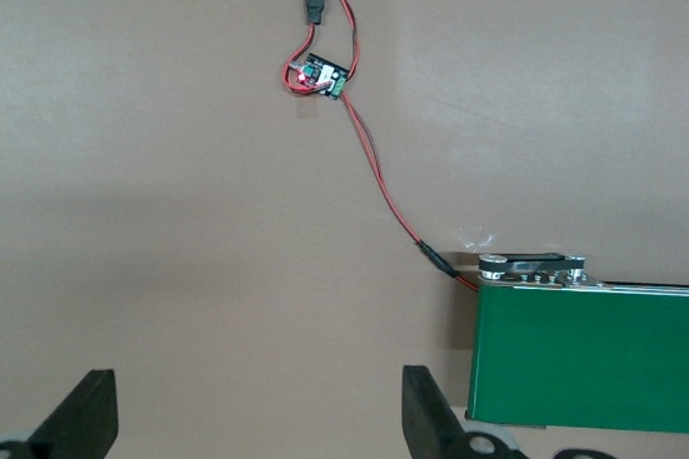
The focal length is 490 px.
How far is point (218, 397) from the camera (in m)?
0.587
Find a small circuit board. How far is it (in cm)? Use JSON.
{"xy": [318, 71], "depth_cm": 53.0}
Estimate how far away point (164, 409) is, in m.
0.591
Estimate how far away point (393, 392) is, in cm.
58.1
